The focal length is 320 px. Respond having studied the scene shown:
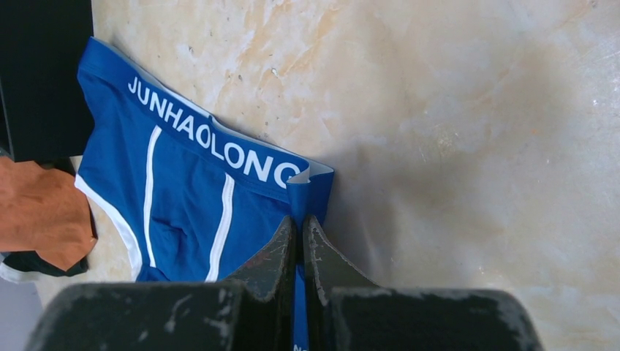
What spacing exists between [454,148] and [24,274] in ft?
2.140

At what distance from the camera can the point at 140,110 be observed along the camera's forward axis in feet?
0.903

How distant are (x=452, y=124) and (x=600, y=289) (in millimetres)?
85

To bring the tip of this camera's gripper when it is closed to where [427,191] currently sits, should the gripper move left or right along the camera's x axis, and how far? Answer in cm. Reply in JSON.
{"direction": "right", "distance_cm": 6.1}

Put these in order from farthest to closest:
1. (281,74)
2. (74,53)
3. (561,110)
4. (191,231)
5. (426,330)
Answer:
1. (74,53)
2. (191,231)
3. (281,74)
4. (561,110)
5. (426,330)

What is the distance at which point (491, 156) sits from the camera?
0.440ft

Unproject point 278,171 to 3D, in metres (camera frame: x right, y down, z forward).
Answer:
(-0.019, -0.004, 0.194)

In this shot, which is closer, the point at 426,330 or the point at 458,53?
the point at 426,330

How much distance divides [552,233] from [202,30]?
0.773 ft

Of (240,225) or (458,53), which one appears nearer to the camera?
(458,53)

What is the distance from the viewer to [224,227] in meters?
0.235

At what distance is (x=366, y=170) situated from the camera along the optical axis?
16.9 cm

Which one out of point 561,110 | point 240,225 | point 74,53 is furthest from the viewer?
point 74,53

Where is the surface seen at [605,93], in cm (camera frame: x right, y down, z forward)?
(10.4, -2.9, 11.0)

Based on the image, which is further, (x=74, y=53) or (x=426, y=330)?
(x=74, y=53)

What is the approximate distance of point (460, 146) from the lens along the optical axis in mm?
140

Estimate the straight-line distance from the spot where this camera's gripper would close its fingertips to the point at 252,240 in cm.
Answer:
8.3

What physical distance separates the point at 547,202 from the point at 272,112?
149 millimetres

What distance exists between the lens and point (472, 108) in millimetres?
135

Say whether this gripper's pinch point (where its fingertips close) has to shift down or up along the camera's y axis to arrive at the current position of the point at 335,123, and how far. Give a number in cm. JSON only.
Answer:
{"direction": "up", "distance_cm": 5.0}

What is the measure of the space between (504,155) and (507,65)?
0.118ft

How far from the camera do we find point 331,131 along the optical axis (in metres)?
0.178

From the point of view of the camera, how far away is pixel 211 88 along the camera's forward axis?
228 millimetres

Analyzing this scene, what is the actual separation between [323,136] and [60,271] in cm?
49.2

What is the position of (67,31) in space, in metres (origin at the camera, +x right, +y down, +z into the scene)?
(-0.232, -0.139, 0.298)

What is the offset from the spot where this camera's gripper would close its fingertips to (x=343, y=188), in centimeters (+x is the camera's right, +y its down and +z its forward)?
(2.3, -1.4, 3.1)

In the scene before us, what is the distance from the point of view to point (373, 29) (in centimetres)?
15.3
